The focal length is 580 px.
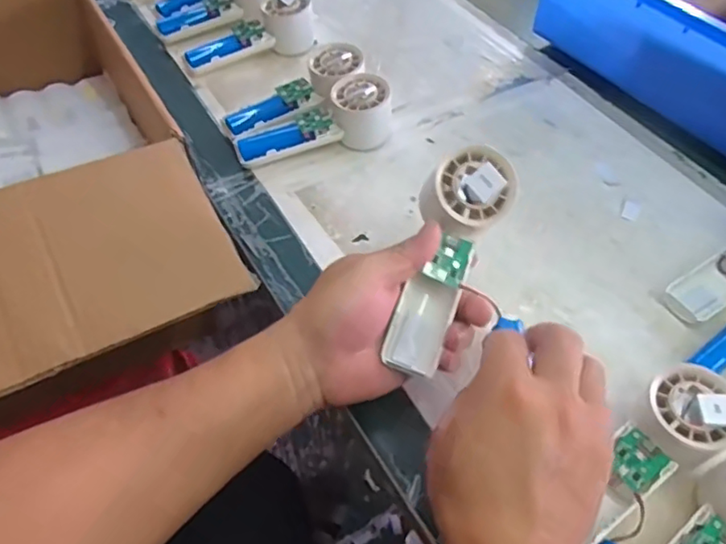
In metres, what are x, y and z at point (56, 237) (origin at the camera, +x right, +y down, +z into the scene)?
(-0.213, -0.024, 0.401)

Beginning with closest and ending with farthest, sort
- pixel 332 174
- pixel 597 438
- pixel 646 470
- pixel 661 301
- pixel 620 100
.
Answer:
pixel 597 438, pixel 646 470, pixel 661 301, pixel 332 174, pixel 620 100

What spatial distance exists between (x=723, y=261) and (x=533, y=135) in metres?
0.216

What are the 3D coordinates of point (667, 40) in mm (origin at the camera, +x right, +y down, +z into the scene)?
(306, -232, 578)

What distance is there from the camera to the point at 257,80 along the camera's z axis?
2.176 ft

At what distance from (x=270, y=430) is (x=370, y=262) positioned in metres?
0.120

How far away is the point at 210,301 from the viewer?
405 millimetres

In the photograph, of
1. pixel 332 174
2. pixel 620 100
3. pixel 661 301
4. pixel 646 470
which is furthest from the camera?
pixel 620 100

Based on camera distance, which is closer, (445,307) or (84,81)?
(445,307)

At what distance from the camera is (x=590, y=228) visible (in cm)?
52.5

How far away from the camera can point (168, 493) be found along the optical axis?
1.060 feet

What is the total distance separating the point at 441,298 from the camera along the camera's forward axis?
1.293 ft

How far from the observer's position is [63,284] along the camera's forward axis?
0.391 m

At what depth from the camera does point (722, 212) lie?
534 millimetres

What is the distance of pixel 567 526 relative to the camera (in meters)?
0.277

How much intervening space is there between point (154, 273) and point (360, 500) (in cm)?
79.5

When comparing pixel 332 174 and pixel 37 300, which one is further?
pixel 332 174

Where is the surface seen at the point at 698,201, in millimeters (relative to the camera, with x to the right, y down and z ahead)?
(317, -67, 544)

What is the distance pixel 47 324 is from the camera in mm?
381

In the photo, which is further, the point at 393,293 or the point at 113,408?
the point at 393,293

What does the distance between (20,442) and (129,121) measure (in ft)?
1.366

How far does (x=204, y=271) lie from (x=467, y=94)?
37.9 centimetres

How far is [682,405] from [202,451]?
29.8cm
